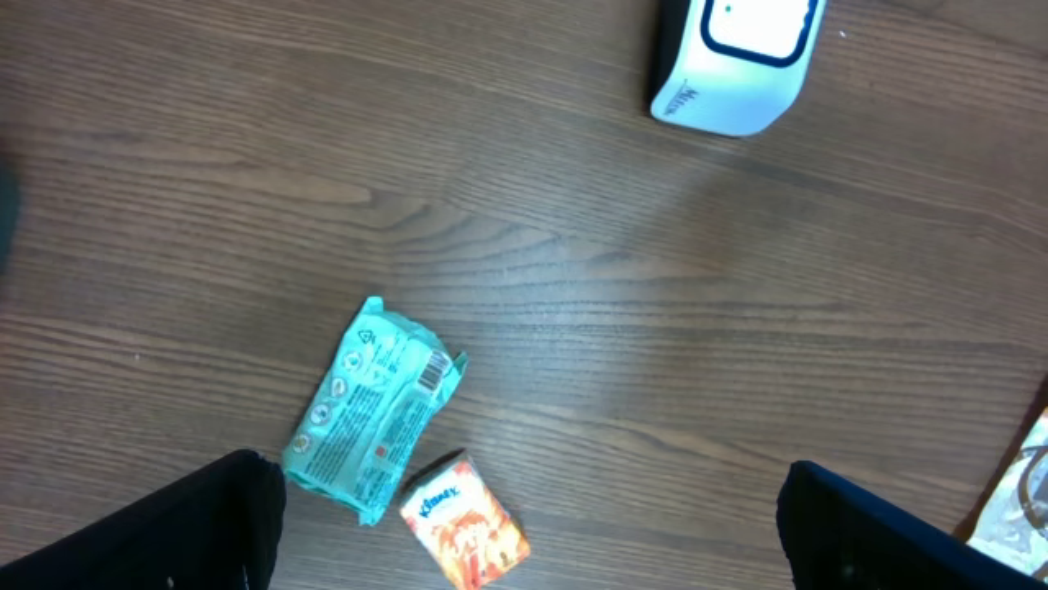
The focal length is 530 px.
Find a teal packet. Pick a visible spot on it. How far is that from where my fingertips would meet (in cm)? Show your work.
Where the fingertips would meet: at (520, 484), depth ~ 9.5 cm
Teal packet: at (395, 374), depth ~ 33.4 cm
Ahead = object depth - fingertip depth = 33.4 - 9.5 = 23.9 cm
Right of the fingertips ~ -8.1 cm
Down from the fingertips ~ 1.5 cm
Total distance = sqrt(ahead**2 + right**2 + down**2) = sqrt(23.9**2 + (-8.1)**2 + 1.5**2) = 25.3 cm
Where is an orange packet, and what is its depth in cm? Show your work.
Location: (464, 526)
Edges: (430, 550), (498, 501)
Size in the image = sqrt((498 - 430)**2 + (550 - 501)**2) = 84 px
True size ~ 5.0 cm
Depth = focal length * true size / size in the image = 530 * 5.0 / 84 = 31.5 cm
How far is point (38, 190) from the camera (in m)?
0.323
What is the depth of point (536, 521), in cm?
36.4
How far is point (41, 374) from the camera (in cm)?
31.8
